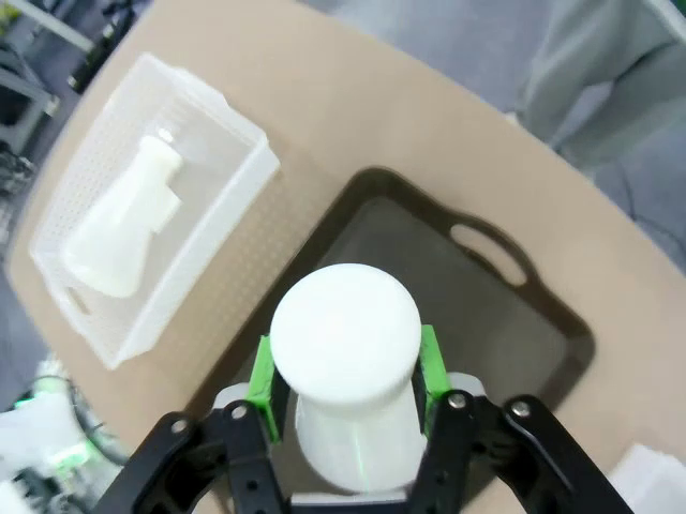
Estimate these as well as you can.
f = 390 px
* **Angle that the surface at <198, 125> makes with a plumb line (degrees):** 88
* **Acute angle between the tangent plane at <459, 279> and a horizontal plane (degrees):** 1
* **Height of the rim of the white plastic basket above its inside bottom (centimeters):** 7.5
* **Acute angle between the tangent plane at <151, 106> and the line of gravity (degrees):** 4
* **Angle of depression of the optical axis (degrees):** 78
